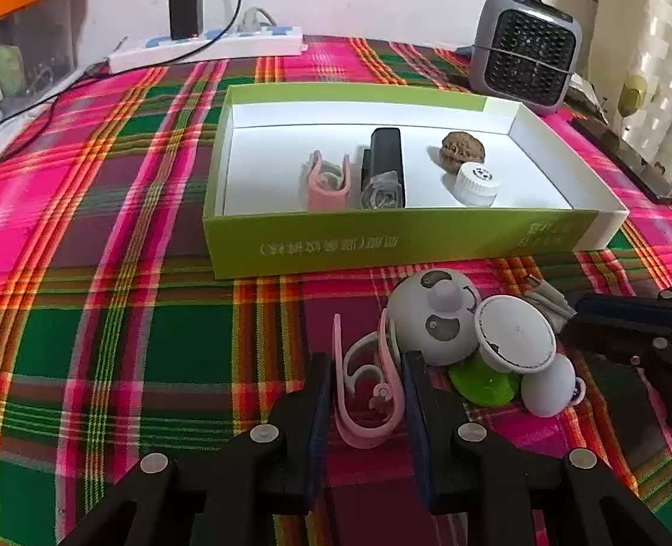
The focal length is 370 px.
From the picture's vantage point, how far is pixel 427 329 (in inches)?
5.26

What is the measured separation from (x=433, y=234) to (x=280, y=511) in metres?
0.128

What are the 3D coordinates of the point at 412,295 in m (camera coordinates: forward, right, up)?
(0.145, 0.030, -0.009)

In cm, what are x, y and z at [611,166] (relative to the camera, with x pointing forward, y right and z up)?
(30.2, 29.6, 11.7)

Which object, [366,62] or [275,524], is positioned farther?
[366,62]

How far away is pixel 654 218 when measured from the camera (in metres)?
0.245

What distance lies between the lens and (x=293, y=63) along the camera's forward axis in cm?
36.8

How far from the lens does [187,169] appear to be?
0.711 feet

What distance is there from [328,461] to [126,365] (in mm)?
89

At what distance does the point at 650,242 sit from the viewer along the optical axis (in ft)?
0.718

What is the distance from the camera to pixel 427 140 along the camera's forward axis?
0.261m

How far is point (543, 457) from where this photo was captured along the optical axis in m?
0.067

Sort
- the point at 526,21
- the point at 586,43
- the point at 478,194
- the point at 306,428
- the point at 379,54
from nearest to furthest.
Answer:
the point at 306,428 → the point at 478,194 → the point at 526,21 → the point at 379,54 → the point at 586,43

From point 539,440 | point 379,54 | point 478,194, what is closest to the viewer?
point 539,440

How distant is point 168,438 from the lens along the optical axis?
11.3 cm

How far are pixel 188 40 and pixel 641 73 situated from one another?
0.630 m

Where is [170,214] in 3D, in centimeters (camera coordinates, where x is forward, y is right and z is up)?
(18.8, -9.2, 3.2)

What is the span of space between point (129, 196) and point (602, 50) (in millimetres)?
672

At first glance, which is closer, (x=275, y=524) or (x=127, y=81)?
(x=275, y=524)

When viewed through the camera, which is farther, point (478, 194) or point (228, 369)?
point (478, 194)

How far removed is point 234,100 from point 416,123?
0.142 meters

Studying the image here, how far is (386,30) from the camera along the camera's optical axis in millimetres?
489

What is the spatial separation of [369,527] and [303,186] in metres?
0.176
